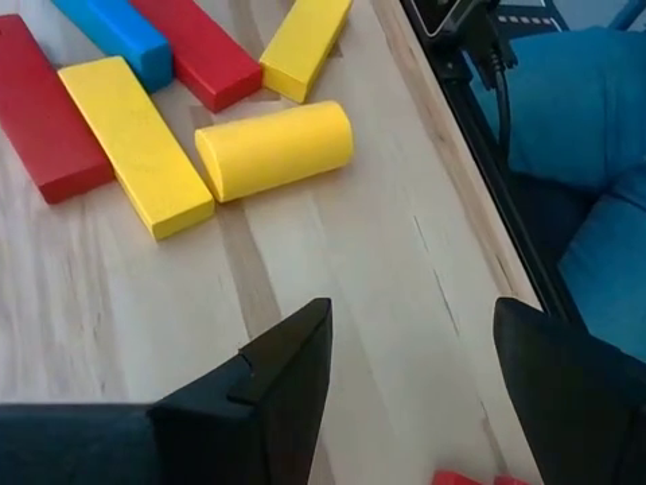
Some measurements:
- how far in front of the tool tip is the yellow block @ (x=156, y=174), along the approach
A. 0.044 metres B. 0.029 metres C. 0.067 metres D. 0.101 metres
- C. 0.067 metres
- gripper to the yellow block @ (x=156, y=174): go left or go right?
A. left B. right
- A. left
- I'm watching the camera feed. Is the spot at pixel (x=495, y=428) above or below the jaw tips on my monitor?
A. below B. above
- A. below
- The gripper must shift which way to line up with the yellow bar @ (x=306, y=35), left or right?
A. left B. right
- A. left
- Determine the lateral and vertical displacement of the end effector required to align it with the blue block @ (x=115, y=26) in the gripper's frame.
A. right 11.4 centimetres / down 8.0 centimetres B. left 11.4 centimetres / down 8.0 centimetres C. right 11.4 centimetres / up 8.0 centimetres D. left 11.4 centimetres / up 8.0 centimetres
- D. left 11.4 centimetres / up 8.0 centimetres
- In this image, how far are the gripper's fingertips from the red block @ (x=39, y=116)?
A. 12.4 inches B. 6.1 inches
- B. 6.1 inches
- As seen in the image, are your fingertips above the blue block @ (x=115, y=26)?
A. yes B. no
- B. no
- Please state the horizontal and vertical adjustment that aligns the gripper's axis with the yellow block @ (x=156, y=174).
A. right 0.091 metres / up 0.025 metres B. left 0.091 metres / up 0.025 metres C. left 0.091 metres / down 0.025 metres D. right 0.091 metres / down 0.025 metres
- B. left 0.091 metres / up 0.025 metres
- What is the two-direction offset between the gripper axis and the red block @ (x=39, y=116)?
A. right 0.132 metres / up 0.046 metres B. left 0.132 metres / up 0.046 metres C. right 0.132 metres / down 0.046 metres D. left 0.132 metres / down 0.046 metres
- B. left 0.132 metres / up 0.046 metres
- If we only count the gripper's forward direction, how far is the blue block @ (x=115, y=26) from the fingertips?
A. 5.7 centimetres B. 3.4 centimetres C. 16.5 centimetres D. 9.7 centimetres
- D. 9.7 centimetres
